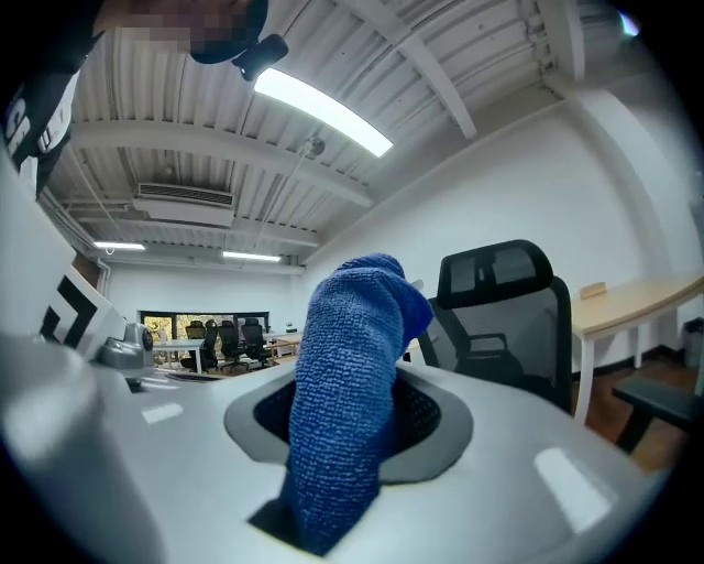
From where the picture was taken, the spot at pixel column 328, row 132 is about 5.1 ft away.
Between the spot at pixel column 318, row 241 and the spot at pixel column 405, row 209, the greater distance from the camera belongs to the spot at pixel column 318, row 241.
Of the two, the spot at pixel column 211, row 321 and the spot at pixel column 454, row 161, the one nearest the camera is the spot at pixel column 454, row 161.
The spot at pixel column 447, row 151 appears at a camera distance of 5.1 ft.
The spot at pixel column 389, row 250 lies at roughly 7.6 ft from the camera.
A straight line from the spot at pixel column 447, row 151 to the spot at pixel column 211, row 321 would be 14.5 ft long.
